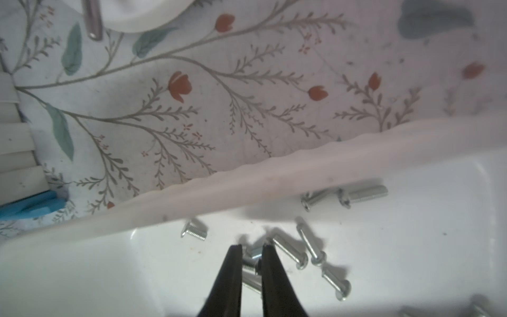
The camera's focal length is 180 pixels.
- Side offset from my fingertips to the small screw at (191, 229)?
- left 4.1 centimeters
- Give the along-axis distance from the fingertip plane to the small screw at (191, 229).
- 2.3 centimeters
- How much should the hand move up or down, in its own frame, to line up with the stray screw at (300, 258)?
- down 1.7 centimeters
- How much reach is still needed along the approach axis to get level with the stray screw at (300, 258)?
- 1.1 centimeters
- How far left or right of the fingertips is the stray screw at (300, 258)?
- right 3.0 centimeters
